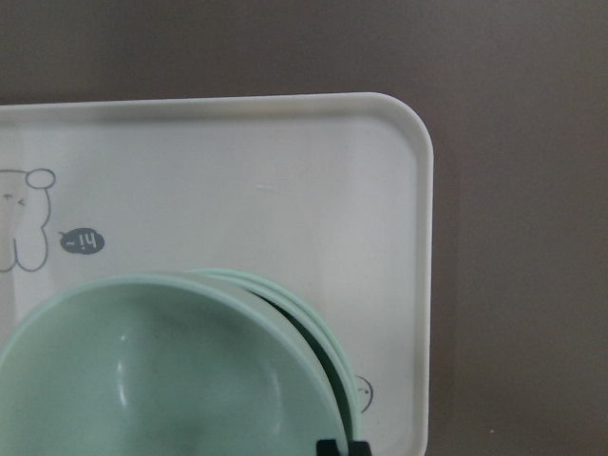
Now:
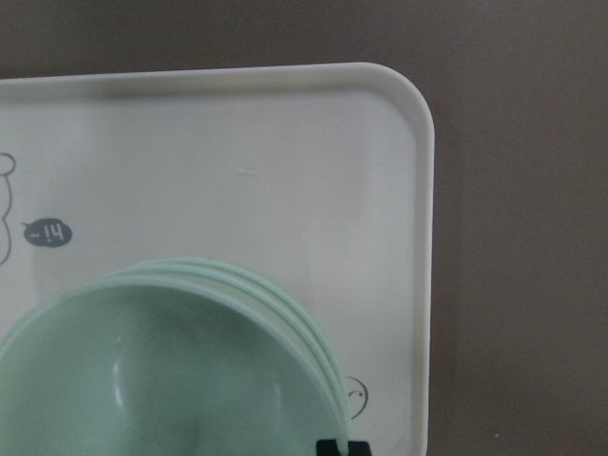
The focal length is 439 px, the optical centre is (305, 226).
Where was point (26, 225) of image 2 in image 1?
[62, 234]
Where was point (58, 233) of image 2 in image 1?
[92, 241]
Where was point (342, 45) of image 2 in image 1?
[351, 76]
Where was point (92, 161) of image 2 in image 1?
[125, 176]
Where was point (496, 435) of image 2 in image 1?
[491, 431]
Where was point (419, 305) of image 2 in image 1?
[420, 310]
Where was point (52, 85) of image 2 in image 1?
[91, 109]
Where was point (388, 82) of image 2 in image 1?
[392, 109]
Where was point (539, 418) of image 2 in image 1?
[530, 415]
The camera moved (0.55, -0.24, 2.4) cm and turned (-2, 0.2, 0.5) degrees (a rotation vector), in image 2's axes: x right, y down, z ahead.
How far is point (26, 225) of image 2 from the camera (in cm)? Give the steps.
Same point in image 1: (62, 234)
Lens distortion: small
Corrected for the turn = (62, 234) rotated by (2, -0.2, -0.5) degrees = (60, 221)
Shift in x = 60 - 26 = 34 px
Pixels from centre = 60 - 305 = -245 px
Depth = (focal length × move right - pixels from centre × move ahead) / shift = (439 × 0.55 - (-245) × 2.4) / 34 = (241.45 - (-588)) / 34 = 829.45 / 34 = 24.4 cm
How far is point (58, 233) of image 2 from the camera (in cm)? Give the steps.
Same point in image 1: (92, 241)
Lens distortion: small
Corrected for the turn = (92, 241) rotated by (2, -0.2, -0.5) degrees = (90, 228)
Shift in x = 90 - 58 = 32 px
Pixels from centre = 90 - 305 = -215 px
Depth = (focal length × move right - pixels from centre × move ahead) / shift = (439 × 0.55 - (-215) × 2.4) / 32 = (241.45 - (-516)) / 32 = 757.45 / 32 = 23.7 cm
